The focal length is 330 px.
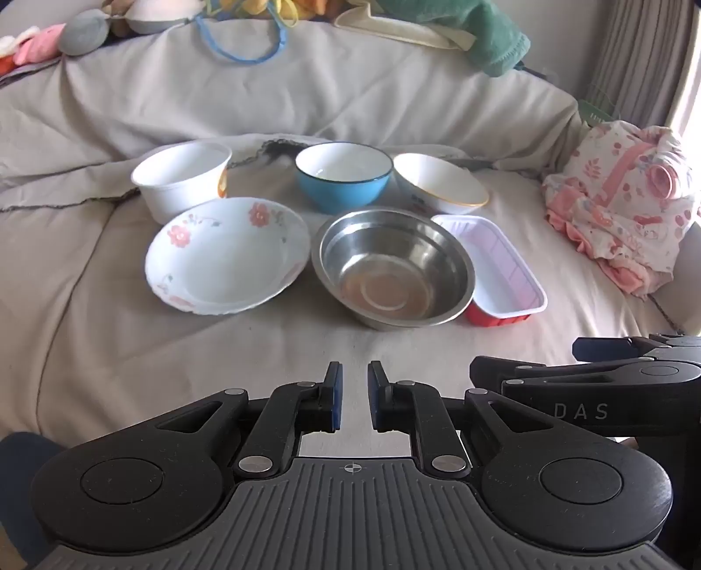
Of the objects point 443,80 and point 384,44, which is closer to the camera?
point 384,44

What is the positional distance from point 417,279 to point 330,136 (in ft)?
1.371

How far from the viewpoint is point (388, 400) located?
0.096m

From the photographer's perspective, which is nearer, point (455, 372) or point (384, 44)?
point (455, 372)

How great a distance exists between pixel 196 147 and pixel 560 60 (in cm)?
120.5

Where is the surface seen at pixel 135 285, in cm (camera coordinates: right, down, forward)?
(-25.8, -0.6, 33.1)

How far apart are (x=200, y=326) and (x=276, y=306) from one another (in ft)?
0.267

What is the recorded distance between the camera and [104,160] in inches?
20.08

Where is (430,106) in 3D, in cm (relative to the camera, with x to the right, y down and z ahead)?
(17.5, -40.5, 62.6)

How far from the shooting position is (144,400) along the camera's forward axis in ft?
0.792

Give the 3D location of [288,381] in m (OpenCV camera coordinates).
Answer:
(-0.055, 0.079, 0.277)

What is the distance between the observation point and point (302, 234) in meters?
0.370

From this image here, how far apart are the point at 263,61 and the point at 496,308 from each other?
583 millimetres

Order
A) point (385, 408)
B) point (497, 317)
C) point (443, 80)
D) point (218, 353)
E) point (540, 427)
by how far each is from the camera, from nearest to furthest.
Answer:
1. point (540, 427)
2. point (385, 408)
3. point (218, 353)
4. point (497, 317)
5. point (443, 80)

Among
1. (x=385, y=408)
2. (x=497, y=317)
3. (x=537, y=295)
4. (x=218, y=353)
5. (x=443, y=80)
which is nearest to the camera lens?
(x=385, y=408)

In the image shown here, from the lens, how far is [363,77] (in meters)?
0.560

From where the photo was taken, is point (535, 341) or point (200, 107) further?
point (200, 107)

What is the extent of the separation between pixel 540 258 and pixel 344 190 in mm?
334

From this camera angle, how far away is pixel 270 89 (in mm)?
536

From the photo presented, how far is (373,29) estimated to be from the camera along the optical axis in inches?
19.18

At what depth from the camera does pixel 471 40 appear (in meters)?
0.496

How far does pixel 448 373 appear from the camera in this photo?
306 millimetres

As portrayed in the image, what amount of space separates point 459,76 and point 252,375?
0.713 metres
